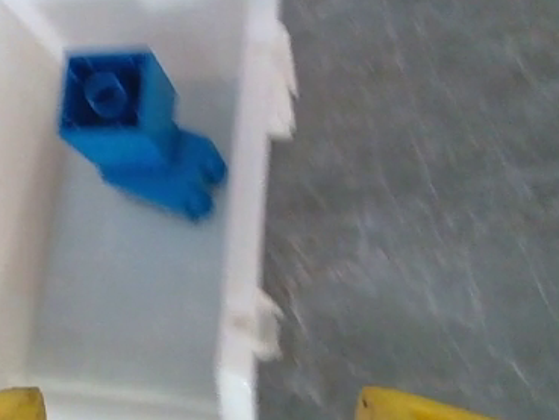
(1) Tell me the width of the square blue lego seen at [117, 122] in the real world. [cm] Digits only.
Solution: 4.2
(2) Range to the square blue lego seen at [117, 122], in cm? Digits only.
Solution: 20.8
